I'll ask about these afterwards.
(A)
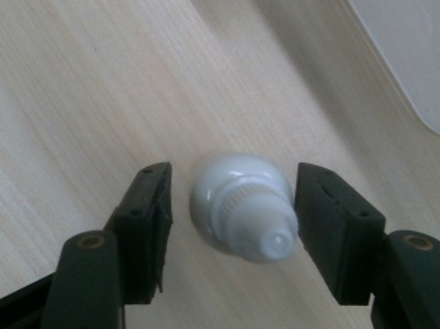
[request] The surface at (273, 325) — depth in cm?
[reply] 14.8cm
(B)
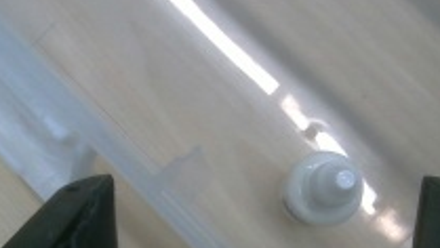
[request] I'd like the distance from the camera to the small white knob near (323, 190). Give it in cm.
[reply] 16.0cm
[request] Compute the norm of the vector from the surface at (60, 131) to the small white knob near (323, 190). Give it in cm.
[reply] 9.0cm
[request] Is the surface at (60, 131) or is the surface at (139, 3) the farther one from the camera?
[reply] The surface at (139, 3)
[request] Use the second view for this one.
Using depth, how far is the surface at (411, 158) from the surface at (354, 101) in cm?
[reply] 4.2cm
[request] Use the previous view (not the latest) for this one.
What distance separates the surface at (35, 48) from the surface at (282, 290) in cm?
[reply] 15.2cm
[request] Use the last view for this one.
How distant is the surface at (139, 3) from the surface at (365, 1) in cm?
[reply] 12.3cm
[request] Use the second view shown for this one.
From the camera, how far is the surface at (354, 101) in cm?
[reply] 24.4cm
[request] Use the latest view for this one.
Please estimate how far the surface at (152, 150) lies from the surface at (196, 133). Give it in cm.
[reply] 2.5cm
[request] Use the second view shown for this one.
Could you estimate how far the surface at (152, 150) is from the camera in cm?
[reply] 24.2cm
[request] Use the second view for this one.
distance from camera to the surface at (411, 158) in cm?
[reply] 23.7cm
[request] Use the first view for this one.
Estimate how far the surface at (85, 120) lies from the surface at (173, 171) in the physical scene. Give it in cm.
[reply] 4.3cm
